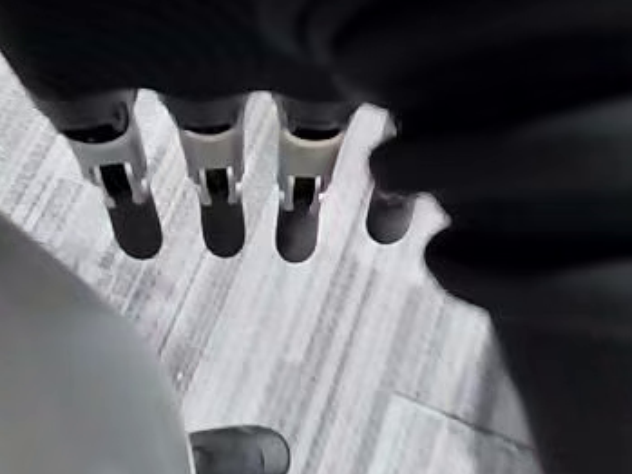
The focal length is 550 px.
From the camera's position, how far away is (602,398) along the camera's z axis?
0.07m

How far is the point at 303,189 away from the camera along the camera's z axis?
0.17 metres

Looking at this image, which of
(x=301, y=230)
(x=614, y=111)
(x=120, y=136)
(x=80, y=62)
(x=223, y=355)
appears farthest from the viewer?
(x=223, y=355)

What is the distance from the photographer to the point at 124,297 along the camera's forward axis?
53.0cm

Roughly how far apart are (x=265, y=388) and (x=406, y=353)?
0.15 metres

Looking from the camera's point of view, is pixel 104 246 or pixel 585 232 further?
pixel 104 246

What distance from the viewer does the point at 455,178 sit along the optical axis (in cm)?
6.7

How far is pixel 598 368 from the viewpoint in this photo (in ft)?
0.22

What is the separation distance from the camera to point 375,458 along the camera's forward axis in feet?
1.71

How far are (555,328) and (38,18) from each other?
0.264 ft

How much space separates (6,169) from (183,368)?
10.96 inches

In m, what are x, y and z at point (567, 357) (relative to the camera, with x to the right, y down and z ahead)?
(0.030, 0.015, 0.070)

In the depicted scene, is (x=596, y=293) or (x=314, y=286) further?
(x=314, y=286)

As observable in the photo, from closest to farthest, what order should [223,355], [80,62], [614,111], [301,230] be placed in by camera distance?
[614,111] → [80,62] → [301,230] → [223,355]

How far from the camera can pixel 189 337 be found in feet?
1.74

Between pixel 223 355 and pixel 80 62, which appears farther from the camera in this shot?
pixel 223 355

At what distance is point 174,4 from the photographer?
0.243 feet

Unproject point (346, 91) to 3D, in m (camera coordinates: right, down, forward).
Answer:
(0.004, -0.019, 0.074)

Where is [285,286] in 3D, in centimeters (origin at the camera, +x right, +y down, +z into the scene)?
(-3.3, 5.3, 56.5)

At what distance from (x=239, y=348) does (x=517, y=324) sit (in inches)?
19.13

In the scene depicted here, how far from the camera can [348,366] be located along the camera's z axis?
549 mm

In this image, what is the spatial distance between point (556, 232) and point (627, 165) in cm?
1.0

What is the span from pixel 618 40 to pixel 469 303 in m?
0.03
